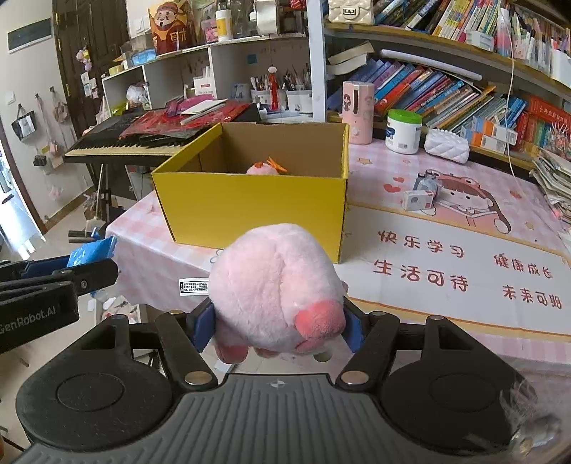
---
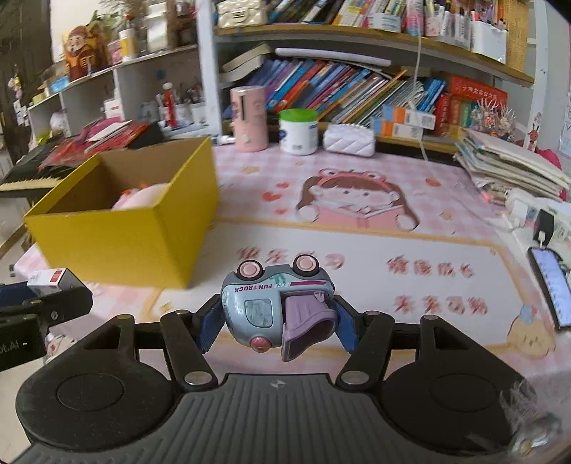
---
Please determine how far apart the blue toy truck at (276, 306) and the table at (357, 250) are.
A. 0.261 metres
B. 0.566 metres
A. 0.261 metres
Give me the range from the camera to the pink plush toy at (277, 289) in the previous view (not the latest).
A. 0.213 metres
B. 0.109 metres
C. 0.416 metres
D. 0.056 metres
B. 0.109 metres
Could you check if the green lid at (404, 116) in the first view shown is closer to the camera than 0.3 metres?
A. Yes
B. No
B. No
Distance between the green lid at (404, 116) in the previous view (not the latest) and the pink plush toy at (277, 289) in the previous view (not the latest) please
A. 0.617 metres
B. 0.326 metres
A. 0.617 metres
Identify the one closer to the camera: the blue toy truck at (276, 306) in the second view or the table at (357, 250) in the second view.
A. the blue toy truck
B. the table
A. the blue toy truck
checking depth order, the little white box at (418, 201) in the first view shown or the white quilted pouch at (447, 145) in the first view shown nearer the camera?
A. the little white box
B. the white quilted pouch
A. the little white box
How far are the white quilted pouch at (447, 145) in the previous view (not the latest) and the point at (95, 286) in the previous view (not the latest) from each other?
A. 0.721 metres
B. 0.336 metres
A. 0.721 metres
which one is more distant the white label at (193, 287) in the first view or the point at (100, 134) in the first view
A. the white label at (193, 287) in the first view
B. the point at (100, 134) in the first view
B. the point at (100, 134) in the first view
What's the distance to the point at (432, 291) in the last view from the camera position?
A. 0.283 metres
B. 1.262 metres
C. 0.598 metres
A. 0.283 metres
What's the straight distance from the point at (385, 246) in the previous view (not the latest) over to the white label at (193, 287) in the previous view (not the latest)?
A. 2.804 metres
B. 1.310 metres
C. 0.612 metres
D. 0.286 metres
D. 0.286 metres
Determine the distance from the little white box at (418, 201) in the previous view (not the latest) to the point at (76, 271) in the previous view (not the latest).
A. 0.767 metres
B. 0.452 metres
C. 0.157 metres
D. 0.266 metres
B. 0.452 metres
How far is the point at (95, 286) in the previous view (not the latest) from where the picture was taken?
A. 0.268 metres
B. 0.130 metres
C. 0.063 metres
B. 0.130 metres
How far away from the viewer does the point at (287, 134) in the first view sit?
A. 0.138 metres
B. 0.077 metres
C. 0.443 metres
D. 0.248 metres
C. 0.443 metres
